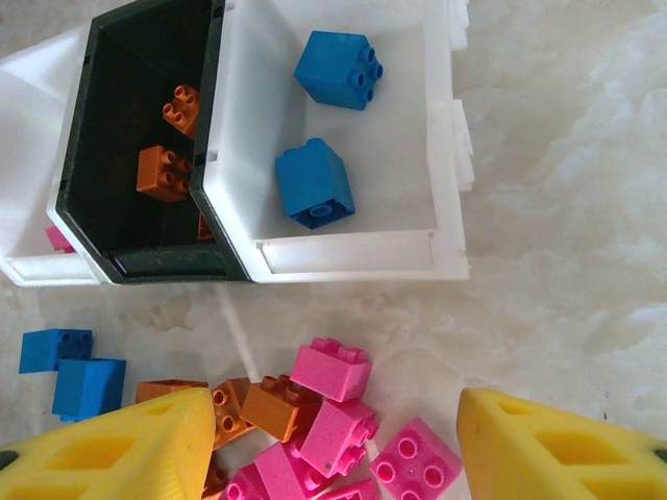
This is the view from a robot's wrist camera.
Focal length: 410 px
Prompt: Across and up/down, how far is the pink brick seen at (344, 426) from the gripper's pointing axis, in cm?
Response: right: 0.5cm, then down: 8.9cm

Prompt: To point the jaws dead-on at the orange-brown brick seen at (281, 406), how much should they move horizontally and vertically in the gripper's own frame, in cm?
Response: left: 2.7cm, then down: 9.2cm

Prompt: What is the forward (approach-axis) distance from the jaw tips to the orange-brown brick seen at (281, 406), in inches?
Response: ~3.5in

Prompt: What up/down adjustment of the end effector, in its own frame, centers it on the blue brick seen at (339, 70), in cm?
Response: up: 6.6cm

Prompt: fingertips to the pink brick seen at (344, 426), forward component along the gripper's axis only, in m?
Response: ~0.073m

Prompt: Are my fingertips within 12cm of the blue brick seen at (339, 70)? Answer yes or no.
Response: no

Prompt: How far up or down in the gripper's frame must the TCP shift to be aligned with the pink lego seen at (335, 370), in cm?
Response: down: 7.0cm

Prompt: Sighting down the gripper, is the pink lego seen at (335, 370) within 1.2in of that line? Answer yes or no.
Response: no

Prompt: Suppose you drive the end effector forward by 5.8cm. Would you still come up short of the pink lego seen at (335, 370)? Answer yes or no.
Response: yes

